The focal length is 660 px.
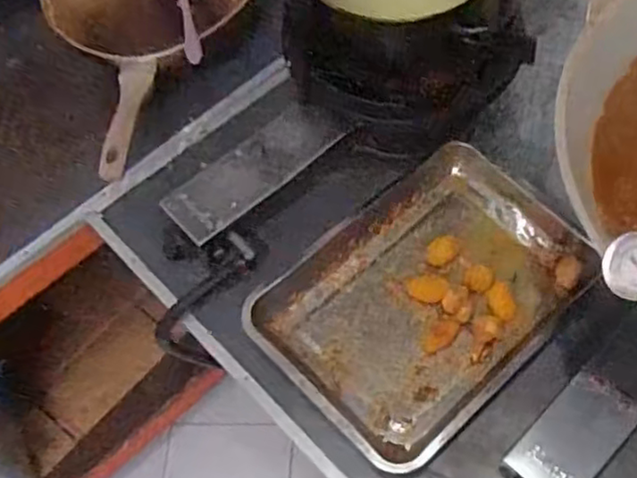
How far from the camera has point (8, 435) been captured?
4.204 feet

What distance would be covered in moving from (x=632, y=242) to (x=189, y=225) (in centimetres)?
51.0

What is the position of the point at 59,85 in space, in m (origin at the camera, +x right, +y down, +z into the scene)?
(-0.450, -0.264, 1.331)

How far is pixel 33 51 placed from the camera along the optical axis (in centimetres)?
128.1

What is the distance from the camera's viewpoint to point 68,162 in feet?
4.534

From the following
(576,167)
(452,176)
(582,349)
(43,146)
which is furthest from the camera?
(43,146)

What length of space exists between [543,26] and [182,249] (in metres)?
0.631

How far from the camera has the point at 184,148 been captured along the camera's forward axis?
97.8cm

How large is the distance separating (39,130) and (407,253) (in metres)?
0.809

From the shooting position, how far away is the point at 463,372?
0.750m

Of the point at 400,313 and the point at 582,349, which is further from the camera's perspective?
the point at 400,313

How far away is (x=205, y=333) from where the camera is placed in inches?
32.71

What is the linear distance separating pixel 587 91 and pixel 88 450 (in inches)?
47.97

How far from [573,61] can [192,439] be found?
1208 mm

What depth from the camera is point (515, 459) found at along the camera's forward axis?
0.640 m

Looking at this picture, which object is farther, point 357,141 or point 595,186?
point 357,141

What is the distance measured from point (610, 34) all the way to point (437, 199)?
303 mm

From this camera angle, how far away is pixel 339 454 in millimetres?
722

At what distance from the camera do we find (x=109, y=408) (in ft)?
4.695

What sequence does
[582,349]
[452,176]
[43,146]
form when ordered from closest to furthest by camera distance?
1. [582,349]
2. [452,176]
3. [43,146]

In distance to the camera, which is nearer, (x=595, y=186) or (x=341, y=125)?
(x=595, y=186)

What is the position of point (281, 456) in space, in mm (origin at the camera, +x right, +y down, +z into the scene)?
(-83, 499, 1493)

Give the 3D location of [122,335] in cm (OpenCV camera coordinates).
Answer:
(-39.2, 20.5, 142.2)
